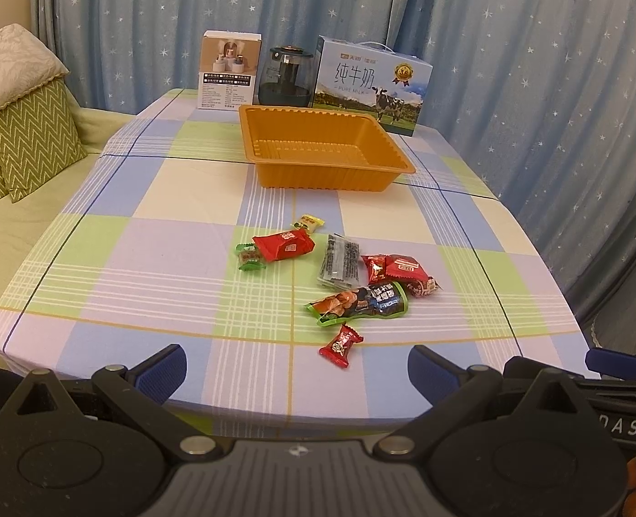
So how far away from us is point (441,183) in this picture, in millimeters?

Point (441,183) sits about 655 millimeters away.

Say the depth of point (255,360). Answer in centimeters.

Roughly 30.2 centimeters from the viewpoint.

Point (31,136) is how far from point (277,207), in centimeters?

I'd say 104.5 centimeters.

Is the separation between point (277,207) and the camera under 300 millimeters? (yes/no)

No.

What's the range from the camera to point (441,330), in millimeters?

Roughly 372 millimeters.

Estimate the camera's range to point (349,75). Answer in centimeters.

Point (349,75) sits about 71.0 centimeters away.

